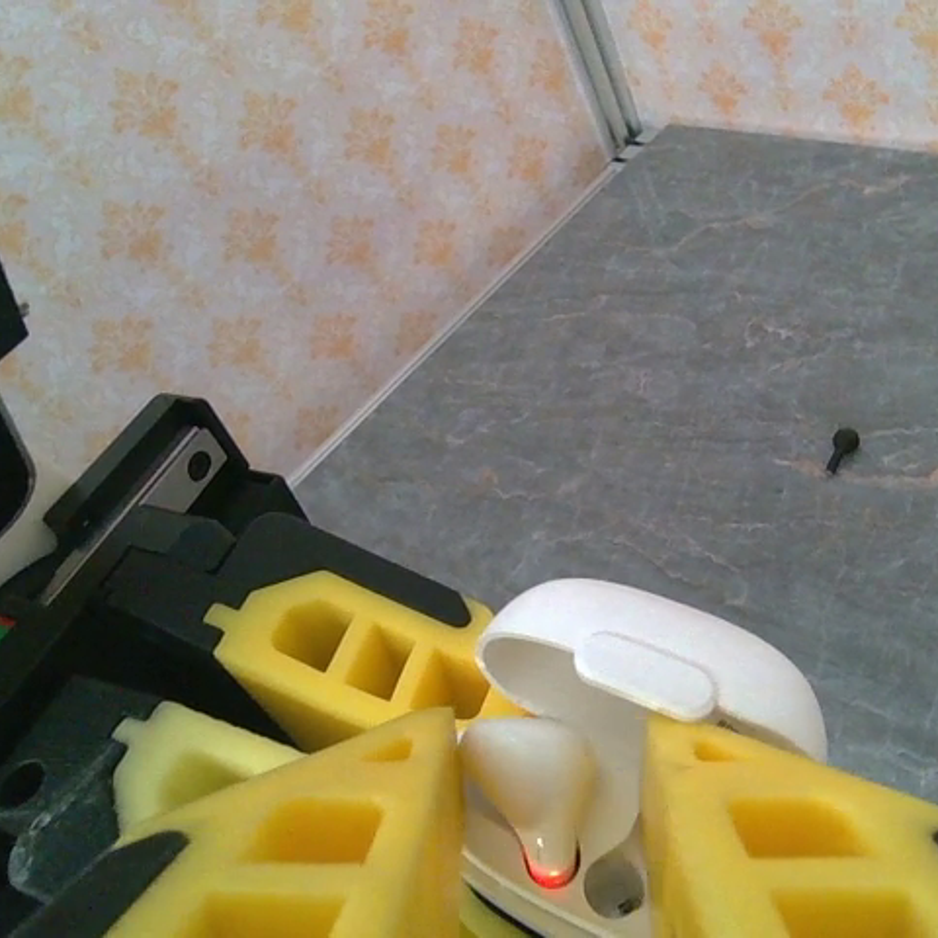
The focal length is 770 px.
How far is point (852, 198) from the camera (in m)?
0.620
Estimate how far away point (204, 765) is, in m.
0.103
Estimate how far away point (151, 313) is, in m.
0.636
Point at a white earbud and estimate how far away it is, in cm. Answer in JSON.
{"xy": [530, 784], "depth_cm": 9.6}
